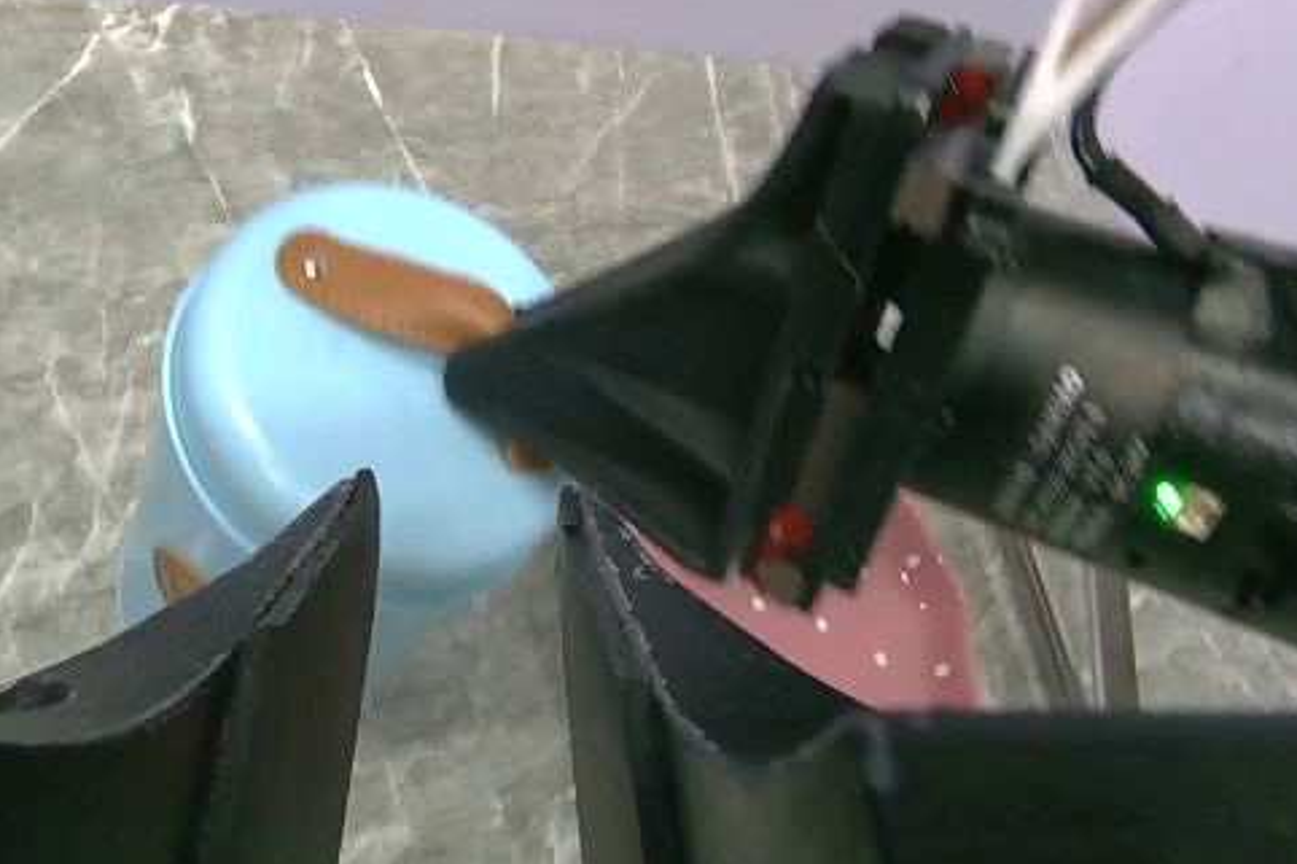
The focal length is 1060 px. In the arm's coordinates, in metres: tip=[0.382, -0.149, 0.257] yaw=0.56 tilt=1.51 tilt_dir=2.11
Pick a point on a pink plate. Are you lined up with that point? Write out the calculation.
Pink plate: at (892, 644)
Spot straight below the gripper: (200, 849)
Offset right in the picture ≈ 0.282 m
Offset up in the picture ≈ 0.108 m
Picture right, in the arm's axes = (cos(yaw), sin(yaw)) = (cos(0.56), sin(0.56)) = (0.847, 0.531)
Picture up, in the arm's axes = (-sin(yaw), cos(yaw)) = (-0.531, 0.847)
Move = offset right * picture right + offset up * picture up = 0.282 * (0.847, 0.531) + 0.108 * (-0.531, 0.847) = (0.182, 0.241) m
Goal = tip + move = (0.382, -0.149) + (0.182, 0.241) = (0.564, 0.092) m
Length of the move = sqrt(0.182^2 + 0.241^2) = 0.302 m
Lined up (within 0.02 m)? 0.302 >= 0.02, so no
